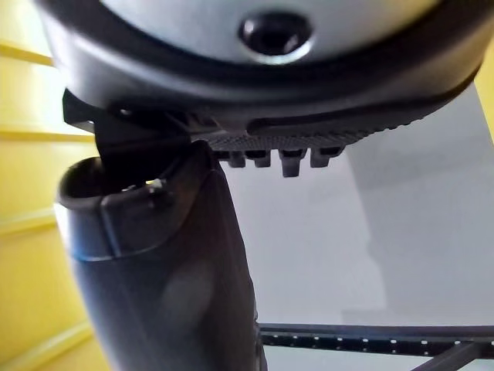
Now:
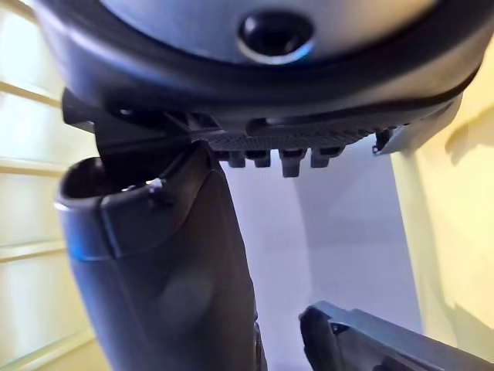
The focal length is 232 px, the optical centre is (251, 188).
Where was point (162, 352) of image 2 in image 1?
moved
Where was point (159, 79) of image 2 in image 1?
moved
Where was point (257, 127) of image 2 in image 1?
on the gripper
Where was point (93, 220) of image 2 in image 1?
on the gripper
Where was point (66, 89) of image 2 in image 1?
on the gripper
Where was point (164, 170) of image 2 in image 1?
on the gripper
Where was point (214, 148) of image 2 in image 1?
on the gripper
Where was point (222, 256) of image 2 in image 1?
on the gripper
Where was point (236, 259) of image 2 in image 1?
on the gripper
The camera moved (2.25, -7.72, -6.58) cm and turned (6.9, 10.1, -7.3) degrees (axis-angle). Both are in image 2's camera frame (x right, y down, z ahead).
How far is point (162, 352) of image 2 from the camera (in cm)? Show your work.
Match in image 1: it moved, so can't triangulate
Depth by eye ≈ 6.5 cm
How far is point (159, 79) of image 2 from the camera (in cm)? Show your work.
Match in image 1: it moved, so can't triangulate
Depth by eye ≈ 5.0 cm
